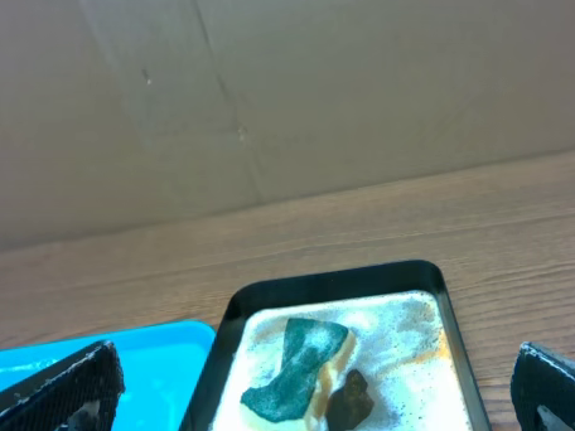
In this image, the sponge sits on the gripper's left.
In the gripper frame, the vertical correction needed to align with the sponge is 152 millimeters down.
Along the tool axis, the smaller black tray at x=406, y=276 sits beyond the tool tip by 238 millimeters.
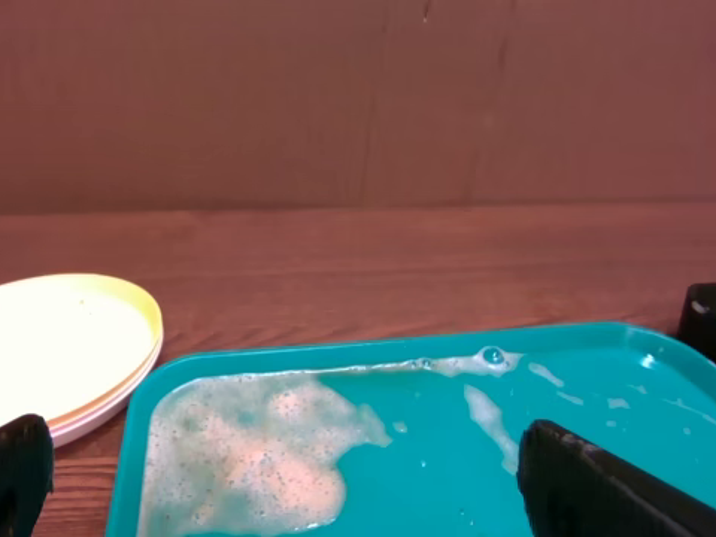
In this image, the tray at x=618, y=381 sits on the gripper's right.
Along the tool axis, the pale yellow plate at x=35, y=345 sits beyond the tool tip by 237 millimeters.
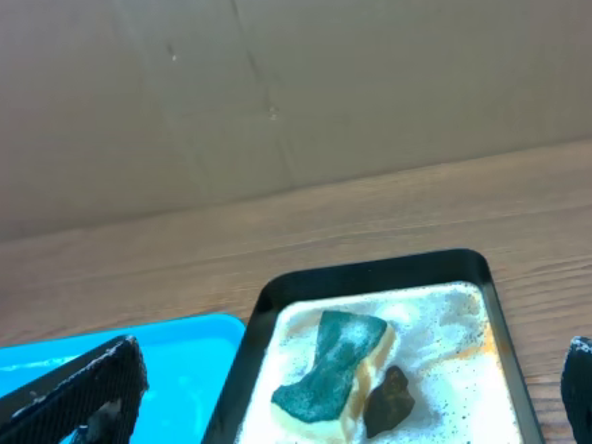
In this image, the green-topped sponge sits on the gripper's left.
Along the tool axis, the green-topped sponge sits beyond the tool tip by 116 millimeters.
